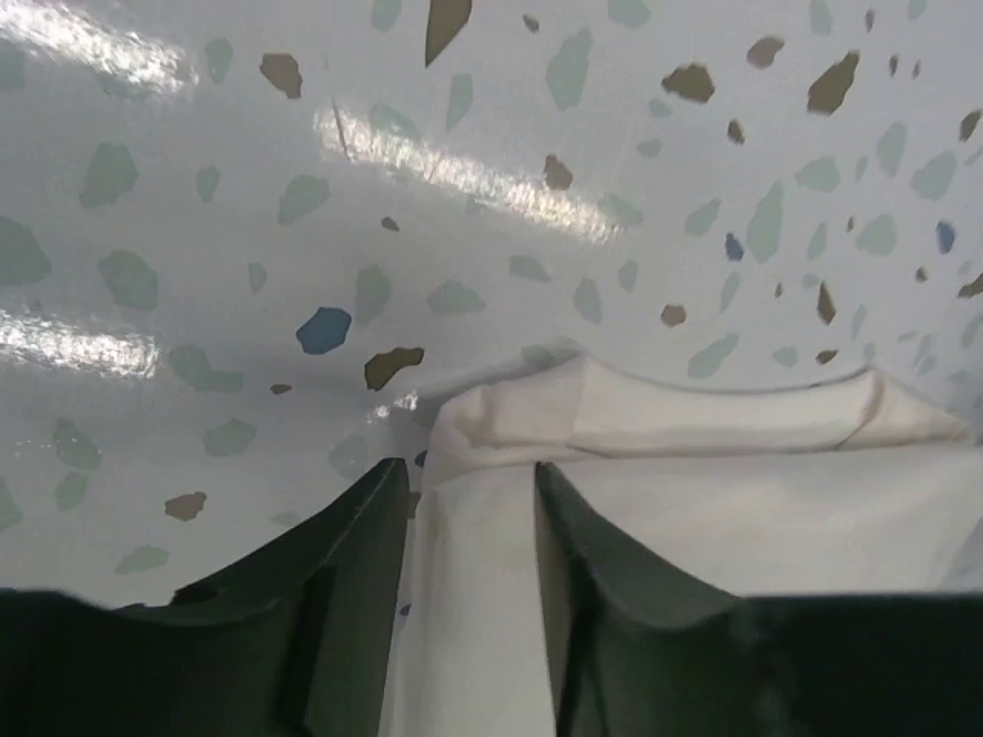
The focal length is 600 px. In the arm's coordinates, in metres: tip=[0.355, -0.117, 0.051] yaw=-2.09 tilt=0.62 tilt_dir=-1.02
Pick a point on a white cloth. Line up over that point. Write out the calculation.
White cloth: pixel (871, 521)
Going straight down, the gripper lands at: (428, 412)
Offset right in the image ≈ 0.172 m
Offset up in the image ≈ -0.059 m
Image right, in the arm's axes = (cos(yaw), sin(yaw)) = (cos(-2.09), sin(-2.09)) = (-0.496, -0.868)
Image up, in the arm's axes = (-sin(yaw), cos(yaw)) = (0.868, -0.496)
Move = offset right · image right + offset up · image up = 0.172 · (-0.496, -0.868) + (-0.059) · (0.868, -0.496) = (-0.137, -0.120) m
Target = tip + move = (0.355, -0.117) + (-0.137, -0.120) = (0.218, -0.237) m
Distance to move = √((-0.137)² + (-0.120)²) = 0.182 m
Lined up before moving (within 0.02 m)? 0.182 ≥ 0.02, so no
